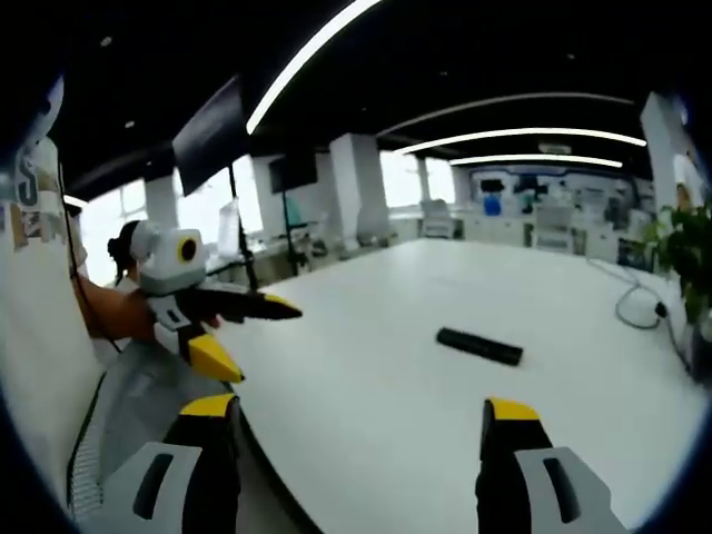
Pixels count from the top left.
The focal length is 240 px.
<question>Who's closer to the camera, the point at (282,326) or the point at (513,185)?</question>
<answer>The point at (282,326) is closer to the camera.</answer>
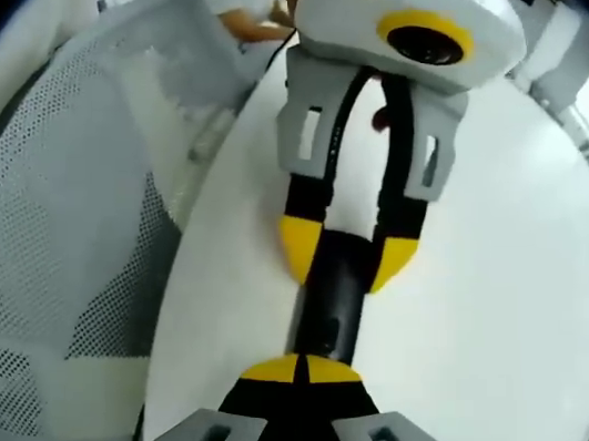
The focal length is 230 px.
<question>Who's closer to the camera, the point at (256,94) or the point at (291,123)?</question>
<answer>The point at (291,123) is closer to the camera.</answer>
